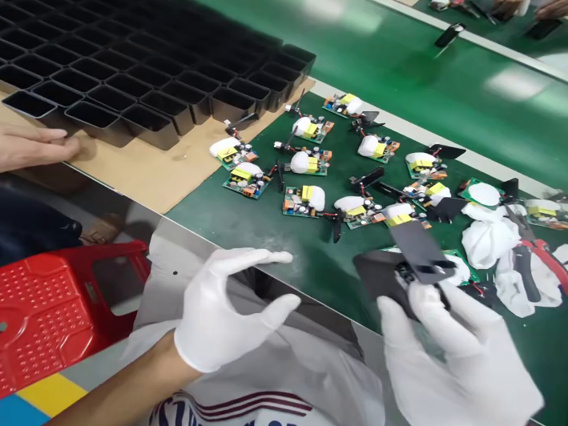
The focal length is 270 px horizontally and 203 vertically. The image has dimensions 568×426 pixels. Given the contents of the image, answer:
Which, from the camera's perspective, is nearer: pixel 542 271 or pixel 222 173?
pixel 222 173

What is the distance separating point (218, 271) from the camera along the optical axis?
24.3 cm

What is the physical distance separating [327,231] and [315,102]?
274 mm

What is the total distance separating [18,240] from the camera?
518 mm

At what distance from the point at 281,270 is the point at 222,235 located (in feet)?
0.292

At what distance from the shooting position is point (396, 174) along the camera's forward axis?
1.322 ft

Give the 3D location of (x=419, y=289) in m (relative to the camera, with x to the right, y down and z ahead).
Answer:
(0.090, 0.067, 0.197)

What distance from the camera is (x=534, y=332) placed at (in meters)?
0.368

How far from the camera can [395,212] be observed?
35.3cm

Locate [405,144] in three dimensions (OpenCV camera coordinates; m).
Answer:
(0.195, -0.148, 0.420)

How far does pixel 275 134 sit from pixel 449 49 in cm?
116.7

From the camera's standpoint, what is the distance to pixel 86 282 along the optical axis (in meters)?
0.587

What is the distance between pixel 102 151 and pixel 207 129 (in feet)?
0.464

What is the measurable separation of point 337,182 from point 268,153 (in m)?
0.113

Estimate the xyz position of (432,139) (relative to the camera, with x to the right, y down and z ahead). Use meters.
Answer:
(0.238, -0.159, 0.423)

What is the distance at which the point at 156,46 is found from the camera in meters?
0.314

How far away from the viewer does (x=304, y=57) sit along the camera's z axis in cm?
36.1

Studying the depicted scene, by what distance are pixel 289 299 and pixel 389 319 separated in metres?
0.082

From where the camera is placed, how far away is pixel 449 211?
362 mm
